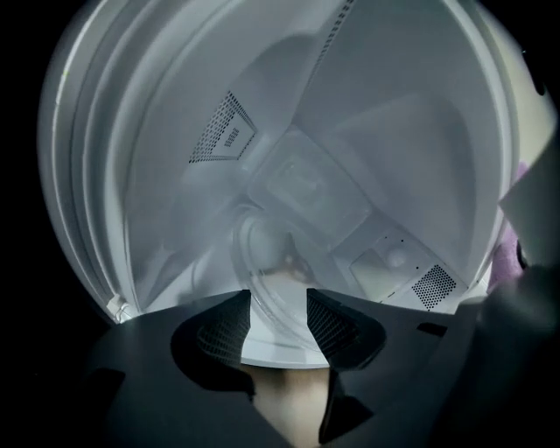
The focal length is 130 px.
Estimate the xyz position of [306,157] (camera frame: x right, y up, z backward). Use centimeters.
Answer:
(5.4, 13.7, -24.6)

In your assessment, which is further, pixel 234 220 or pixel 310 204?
pixel 310 204

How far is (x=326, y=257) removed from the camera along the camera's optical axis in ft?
1.099

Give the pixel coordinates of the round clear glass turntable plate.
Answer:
(262, 262)

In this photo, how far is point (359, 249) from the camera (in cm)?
27.4

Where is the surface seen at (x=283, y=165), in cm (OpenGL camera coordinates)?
(0.6, 12.4, -25.9)

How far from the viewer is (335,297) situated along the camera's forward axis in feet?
0.238

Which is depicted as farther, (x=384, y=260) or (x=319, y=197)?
(x=319, y=197)

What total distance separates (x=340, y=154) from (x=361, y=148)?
53 millimetres

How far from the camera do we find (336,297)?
0.238ft

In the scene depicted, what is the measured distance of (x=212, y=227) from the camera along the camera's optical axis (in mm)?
145

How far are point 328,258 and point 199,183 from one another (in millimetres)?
331

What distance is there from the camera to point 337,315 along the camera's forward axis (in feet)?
0.188

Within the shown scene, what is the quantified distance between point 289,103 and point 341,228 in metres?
0.289

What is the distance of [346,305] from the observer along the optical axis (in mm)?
60

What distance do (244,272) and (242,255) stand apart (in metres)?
0.023

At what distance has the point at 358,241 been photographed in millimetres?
290

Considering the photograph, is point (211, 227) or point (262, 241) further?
point (262, 241)
